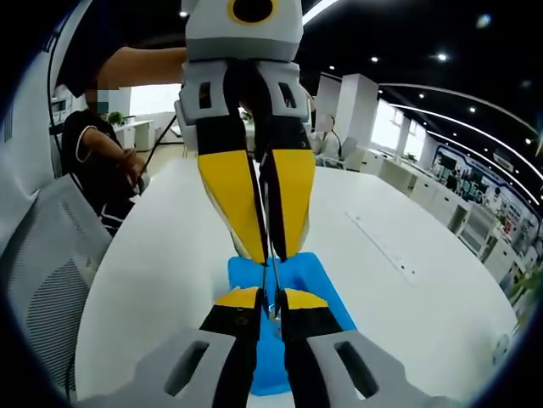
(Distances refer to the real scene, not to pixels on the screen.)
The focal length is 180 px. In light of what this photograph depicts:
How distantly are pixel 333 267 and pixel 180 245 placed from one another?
27.7cm

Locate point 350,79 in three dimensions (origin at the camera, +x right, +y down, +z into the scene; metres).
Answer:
(1.847, -3.037, 3.158)

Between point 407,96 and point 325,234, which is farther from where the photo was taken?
point 407,96

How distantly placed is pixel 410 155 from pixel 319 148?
3.95m

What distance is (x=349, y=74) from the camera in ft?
10.65

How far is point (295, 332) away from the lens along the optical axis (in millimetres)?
61

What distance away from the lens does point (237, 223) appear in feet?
0.22

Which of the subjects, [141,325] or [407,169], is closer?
[141,325]

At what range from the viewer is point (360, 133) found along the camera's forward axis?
143.94 inches

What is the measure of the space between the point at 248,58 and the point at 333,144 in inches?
93.45

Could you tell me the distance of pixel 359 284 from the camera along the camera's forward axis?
0.27 meters

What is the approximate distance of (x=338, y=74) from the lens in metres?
3.45

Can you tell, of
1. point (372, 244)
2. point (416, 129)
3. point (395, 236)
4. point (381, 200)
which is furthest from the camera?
point (416, 129)

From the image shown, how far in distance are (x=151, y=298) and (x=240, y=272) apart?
0.444 feet

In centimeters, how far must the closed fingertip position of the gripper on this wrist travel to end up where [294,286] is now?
14.0

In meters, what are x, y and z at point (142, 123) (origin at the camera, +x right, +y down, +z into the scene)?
(-2.727, -1.755, 2.707)

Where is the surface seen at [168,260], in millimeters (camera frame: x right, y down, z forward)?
(-169, 85, 247)

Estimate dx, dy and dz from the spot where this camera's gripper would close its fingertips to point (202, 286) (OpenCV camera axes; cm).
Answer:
(-10.4, 4.9, 9.8)

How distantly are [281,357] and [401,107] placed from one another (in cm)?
621.6

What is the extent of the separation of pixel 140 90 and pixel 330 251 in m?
5.17

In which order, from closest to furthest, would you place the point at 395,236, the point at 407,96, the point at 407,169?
the point at 395,236 → the point at 407,169 → the point at 407,96

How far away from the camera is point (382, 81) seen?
9.511 feet

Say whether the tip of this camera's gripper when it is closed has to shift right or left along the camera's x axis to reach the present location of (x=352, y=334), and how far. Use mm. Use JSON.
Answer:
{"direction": "right", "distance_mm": 27}

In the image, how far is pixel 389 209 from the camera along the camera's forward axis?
57.9 centimetres

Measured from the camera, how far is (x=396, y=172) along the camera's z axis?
8.075ft

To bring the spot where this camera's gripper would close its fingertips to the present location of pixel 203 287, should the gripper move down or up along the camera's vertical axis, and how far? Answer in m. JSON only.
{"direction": "down", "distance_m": 0.050}

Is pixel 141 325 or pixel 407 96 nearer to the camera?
pixel 141 325
